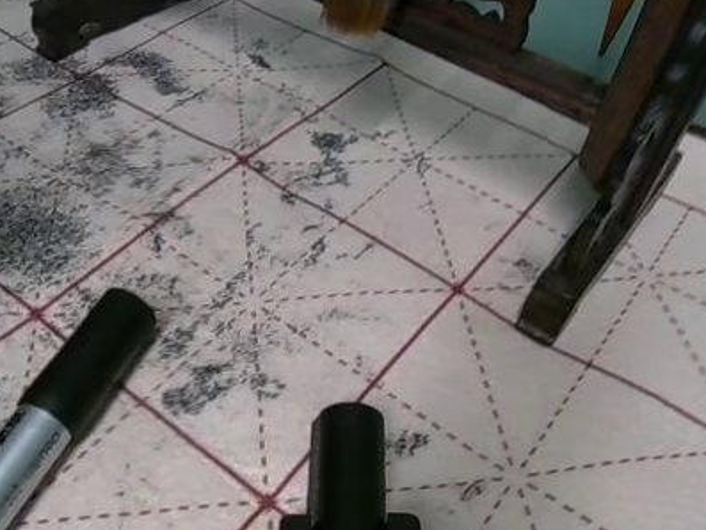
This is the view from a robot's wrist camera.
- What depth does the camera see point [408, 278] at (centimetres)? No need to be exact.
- About 24 cm
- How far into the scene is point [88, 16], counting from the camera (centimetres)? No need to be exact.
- About 32 cm
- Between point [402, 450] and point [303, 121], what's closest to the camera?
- Point [402, 450]
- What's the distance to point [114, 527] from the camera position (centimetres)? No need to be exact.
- About 17 cm
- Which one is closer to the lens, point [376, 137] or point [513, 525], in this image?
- Point [513, 525]
